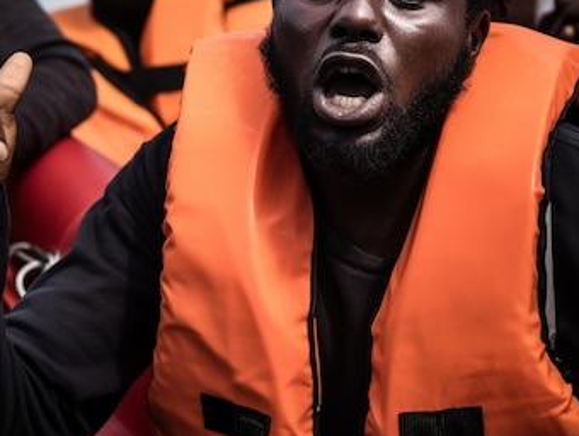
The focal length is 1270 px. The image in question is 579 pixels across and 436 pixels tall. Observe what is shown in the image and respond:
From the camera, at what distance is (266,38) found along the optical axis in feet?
5.66

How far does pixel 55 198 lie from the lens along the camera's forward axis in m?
2.43

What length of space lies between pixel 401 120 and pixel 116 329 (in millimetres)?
439

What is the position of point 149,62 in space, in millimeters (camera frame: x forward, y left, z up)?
(3462, 380, 422)

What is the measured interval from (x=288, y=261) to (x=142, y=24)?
7.31 ft

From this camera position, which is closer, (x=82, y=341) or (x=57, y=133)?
(x=82, y=341)

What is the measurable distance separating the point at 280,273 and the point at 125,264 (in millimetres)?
213

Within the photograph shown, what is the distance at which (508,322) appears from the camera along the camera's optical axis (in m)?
1.41

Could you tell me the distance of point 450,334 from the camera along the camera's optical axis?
144 centimetres

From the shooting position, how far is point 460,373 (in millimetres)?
1434

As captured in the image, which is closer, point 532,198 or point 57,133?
point 532,198

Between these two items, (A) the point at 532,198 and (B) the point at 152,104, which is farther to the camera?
(B) the point at 152,104

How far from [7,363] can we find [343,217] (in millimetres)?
447

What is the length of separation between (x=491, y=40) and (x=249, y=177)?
1.22 feet

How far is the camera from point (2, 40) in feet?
7.74

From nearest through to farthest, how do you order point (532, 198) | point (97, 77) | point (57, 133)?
point (532, 198) < point (57, 133) < point (97, 77)

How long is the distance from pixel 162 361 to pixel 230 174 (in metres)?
0.24

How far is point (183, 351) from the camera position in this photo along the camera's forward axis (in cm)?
154

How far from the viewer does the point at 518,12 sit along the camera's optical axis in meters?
3.05

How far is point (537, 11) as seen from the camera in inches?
106

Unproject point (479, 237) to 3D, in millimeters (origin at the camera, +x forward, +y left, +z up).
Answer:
(1453, -218, -23)

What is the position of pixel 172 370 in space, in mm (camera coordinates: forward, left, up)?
(1551, 140, -184)

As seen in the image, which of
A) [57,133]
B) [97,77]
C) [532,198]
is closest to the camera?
[532,198]
